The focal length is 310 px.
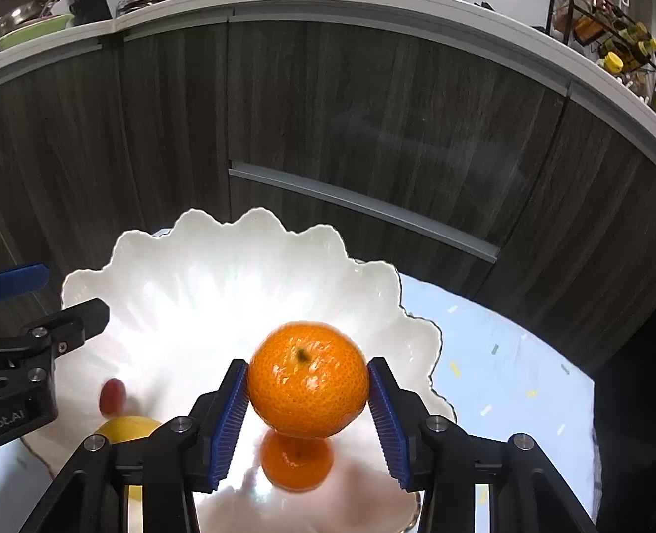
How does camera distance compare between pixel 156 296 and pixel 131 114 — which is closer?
pixel 156 296

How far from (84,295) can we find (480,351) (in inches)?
14.08

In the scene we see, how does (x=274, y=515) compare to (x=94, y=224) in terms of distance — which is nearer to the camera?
(x=274, y=515)

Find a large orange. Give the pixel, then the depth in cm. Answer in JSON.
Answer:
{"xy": [306, 386], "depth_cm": 9.2}

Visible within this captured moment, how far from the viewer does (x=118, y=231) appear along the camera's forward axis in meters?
0.785

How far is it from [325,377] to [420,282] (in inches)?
10.05

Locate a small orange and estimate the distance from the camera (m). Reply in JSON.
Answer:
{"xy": [297, 459], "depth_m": 0.146}

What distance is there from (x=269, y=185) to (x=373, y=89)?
0.294 metres

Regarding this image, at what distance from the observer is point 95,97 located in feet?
1.692

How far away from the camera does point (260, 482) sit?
0.517ft

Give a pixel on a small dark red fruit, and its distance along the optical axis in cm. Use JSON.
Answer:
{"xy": [113, 394], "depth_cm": 14.9}

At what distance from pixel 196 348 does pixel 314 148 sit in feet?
1.411

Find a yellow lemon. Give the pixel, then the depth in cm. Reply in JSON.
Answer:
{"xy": [129, 430], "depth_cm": 12.4}

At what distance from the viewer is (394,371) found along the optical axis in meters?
0.202

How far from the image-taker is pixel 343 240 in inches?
24.96

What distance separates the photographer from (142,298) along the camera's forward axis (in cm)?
22.4

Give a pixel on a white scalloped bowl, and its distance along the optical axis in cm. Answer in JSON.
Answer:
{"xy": [203, 261], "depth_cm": 25.6}

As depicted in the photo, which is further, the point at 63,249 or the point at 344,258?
the point at 63,249

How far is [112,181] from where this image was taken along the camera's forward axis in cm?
69.2

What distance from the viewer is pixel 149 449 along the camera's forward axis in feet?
0.190

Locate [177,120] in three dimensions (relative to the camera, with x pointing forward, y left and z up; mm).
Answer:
(590, 342, 349)

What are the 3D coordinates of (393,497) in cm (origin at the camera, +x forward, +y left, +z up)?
(12.5, -3.7, -12.0)
